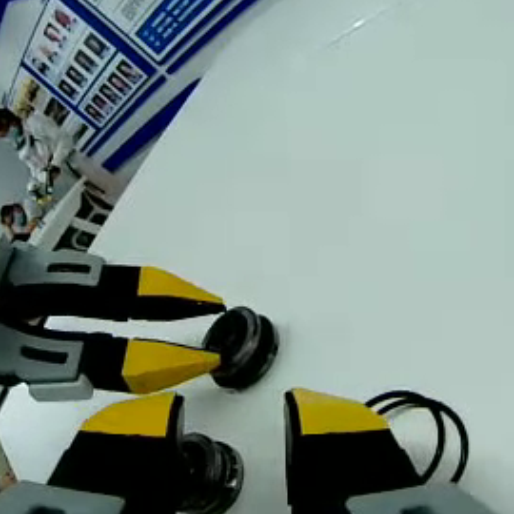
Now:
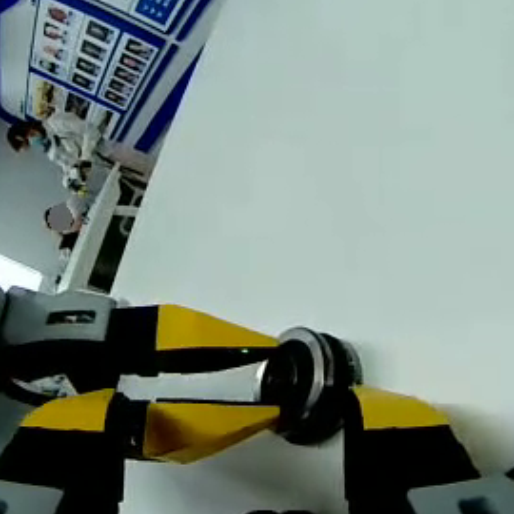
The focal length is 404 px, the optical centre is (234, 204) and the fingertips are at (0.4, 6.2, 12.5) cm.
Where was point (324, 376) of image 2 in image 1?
[251, 343]
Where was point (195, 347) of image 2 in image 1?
[166, 295]
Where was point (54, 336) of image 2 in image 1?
[53, 280]
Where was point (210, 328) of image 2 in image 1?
[178, 286]
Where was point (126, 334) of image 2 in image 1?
[112, 285]
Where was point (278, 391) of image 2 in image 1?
[217, 342]
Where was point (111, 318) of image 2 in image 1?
[102, 271]
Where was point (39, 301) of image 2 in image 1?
[39, 255]
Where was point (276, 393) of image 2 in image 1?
[216, 343]
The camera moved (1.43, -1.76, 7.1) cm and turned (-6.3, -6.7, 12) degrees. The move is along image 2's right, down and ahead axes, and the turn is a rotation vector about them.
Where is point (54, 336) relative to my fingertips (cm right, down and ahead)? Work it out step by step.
Same point in image 1: (53, 280)
Lens distortion: noticeable, but triangulation still works here
With the camera's turn undone = (53, 280) rotated by (6.3, 6.7, -12) degrees = (123, 262)
Parallax in y = 262 − 336 = -74 px
Pixels from centre = 262 − 204 = 58 px
Depth = (focal length × move down − pixels from centre × move ahead) ÷ parallax = (404 × (-1.76) − 58 × 7.1) ÷ (-74) = (-711.04 − 411.8) ÷ (-74) = -1122.84 ÷ (-74) = 15.2 cm
Right of the camera ≈ -7.7 cm
Down from the camera ≈ 5.5 cm
From the fingertips = (right, down, depth) − fingertips = (-7.7, 5.5, 15.2) − (0.4, 6.2, 12.5) = (-8.1, -0.7, 2.7) cm
Would closing now pinch that exact spot? no
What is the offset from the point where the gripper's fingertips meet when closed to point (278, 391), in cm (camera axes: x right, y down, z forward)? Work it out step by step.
Same point in image 1: (217, 342)
Lens distortion: noticeable, but triangulation still works here
With the camera's turn undone = (217, 342) rotated by (6.3, 6.7, -12) degrees = (288, 291)
Parallax in y = 291 − 391 = -100 px
Pixels from centre = 291 − 204 = 87 px
Depth = (focal length × move down − pixels from centre × move ahead) ÷ parallax = (404 × (-1.76) − 87 × 7.1) ÷ (-100) = (-711.04 − 617.7) ÷ (-100) = -1328.74 ÷ (-100) = 13.3 cm
Right of the camera ≈ 1.6 cm
Down from the camera ≈ 6.7 cm
From the fingertips = (right, down, depth) − fingertips = (1.6, 6.7, 13.3) − (0.4, 6.2, 12.5) = (1.2, 0.5, 0.8) cm
Would closing now pinch that exact spot? maybe
